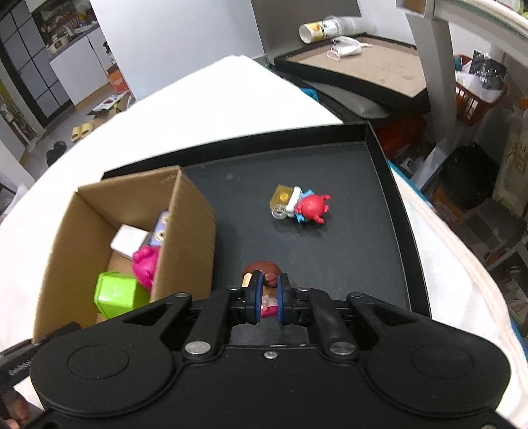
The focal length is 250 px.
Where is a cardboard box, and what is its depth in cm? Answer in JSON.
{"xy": [134, 200], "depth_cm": 23.2}
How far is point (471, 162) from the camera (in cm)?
47.5
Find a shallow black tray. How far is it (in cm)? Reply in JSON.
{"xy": [363, 249], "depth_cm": 23.6}
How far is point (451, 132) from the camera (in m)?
0.391
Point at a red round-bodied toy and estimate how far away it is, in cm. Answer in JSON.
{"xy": [312, 207], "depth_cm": 24.1}
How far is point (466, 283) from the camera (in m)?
0.187
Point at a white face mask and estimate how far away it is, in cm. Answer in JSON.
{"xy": [345, 47], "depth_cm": 53.2}
